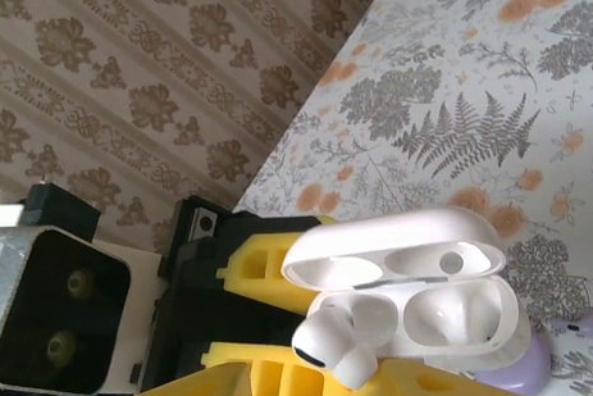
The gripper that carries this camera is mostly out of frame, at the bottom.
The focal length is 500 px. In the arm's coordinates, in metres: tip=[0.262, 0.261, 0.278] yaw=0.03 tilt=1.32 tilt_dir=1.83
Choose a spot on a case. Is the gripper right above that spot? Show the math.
Case: pixel (473, 315)
Where the gripper would land: below the image
Error right in the image ≈ 0.019 m
Error up in the image ≈ 0.022 m
Image right, in the arm's axes = (cos(yaw), sin(yaw)) = (cos(0.03), sin(0.03)) = (1.000, 0.030)
Image up, in the arm's axes = (-sin(yaw), cos(yaw)) = (-0.030, 1.000)
Move = error right × image right + error up × image up = 0.019 × (1.000, 0.030) + 0.022 × (-0.030, 1.000) = (0.018, 0.023) m
Goal = tip + move = (0.262, 0.261) + (0.018, 0.023) = (0.280, 0.284) m
Distance to move = √(0.018² + 0.023²) = 0.029 m
Lined up (within 0.02 m)? 0.029 ≥ 0.02, so no
